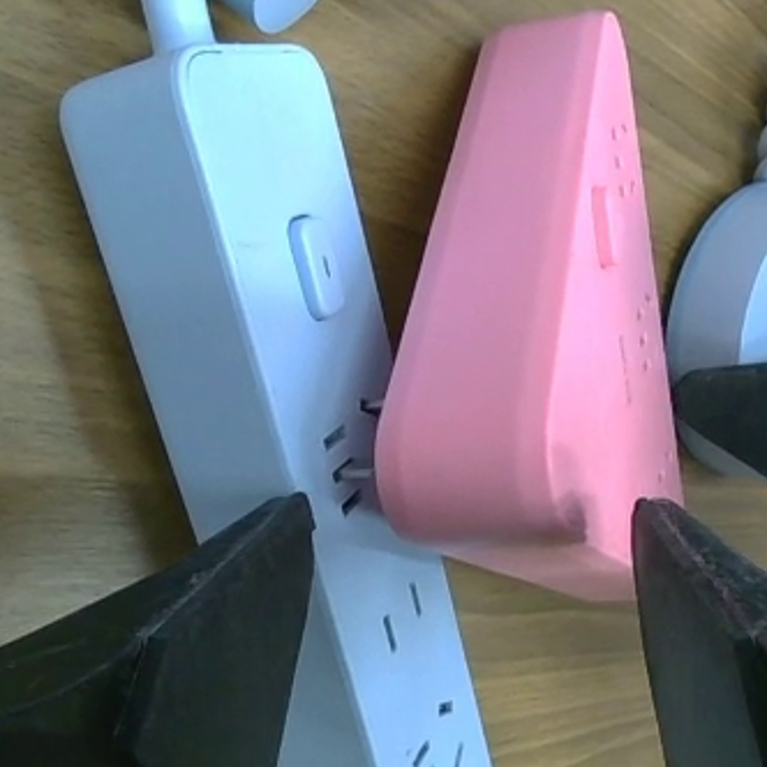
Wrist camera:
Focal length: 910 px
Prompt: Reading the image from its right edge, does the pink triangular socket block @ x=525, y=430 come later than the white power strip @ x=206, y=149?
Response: no

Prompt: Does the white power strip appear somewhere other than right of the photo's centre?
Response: yes

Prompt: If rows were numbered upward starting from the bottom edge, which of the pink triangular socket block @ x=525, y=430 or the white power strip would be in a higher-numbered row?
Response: the white power strip

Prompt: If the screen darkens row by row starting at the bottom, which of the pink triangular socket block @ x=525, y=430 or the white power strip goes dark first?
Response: the pink triangular socket block

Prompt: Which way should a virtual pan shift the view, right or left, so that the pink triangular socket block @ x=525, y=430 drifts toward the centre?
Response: right

